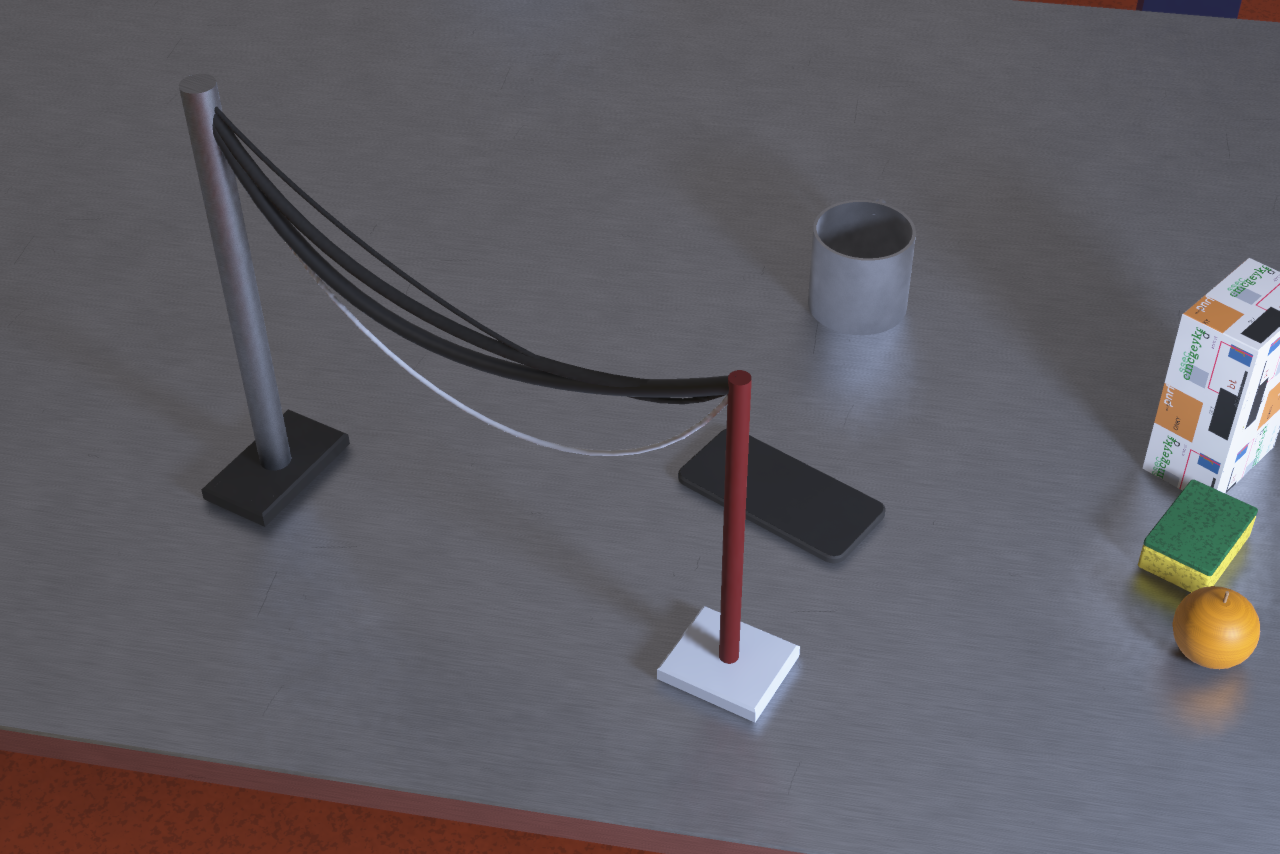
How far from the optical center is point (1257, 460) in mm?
1443

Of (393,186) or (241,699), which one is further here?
(393,186)

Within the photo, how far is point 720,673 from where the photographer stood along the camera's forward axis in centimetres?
126.8

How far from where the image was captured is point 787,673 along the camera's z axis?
4.213ft

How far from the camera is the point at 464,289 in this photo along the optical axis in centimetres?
162.9

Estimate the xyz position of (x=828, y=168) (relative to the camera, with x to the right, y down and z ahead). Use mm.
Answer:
(191, -262, 1770)

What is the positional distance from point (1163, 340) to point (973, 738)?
498 millimetres

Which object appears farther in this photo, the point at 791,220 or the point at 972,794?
the point at 791,220

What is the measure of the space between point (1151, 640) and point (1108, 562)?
82 mm

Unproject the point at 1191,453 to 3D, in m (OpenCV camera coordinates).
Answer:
(0.441, 0.021, 1.396)

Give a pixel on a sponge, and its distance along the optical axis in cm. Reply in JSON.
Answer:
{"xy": [1197, 537], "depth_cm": 134.2}

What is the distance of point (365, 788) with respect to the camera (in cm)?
122.1

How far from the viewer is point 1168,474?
142.5 cm

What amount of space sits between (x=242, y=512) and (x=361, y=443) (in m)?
0.123

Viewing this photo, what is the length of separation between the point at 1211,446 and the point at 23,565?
3.090ft

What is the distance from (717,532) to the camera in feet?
4.573

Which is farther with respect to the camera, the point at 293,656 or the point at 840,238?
the point at 840,238

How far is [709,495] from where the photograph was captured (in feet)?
4.648
